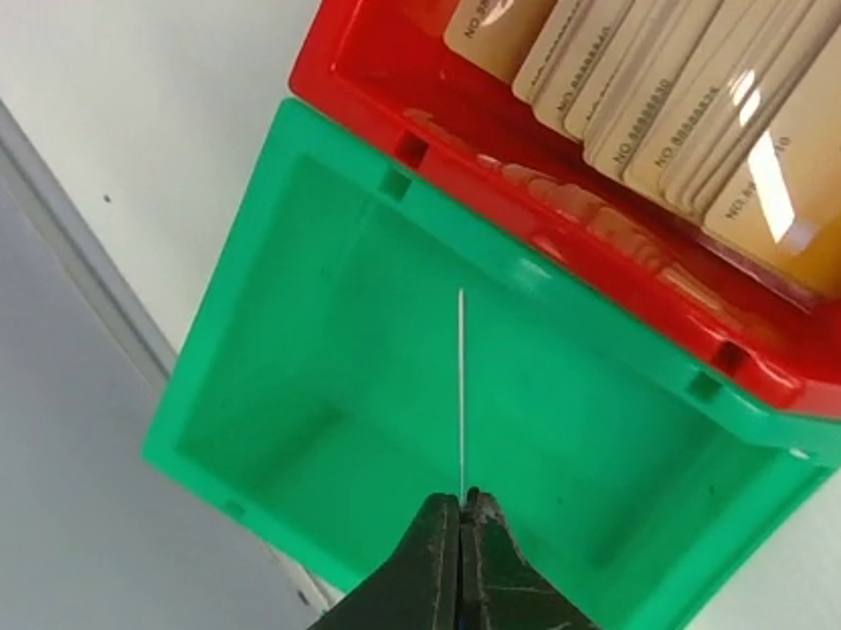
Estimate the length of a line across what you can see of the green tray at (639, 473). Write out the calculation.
Real size ≈ 17.6 cm
Edges: (211, 283), (726, 579)
Size in the image = sqrt((726 - 211)^2 + (579 - 283)^2) = 594 px
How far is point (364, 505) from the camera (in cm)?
27.0
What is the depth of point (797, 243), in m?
0.222
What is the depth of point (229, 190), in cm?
29.4
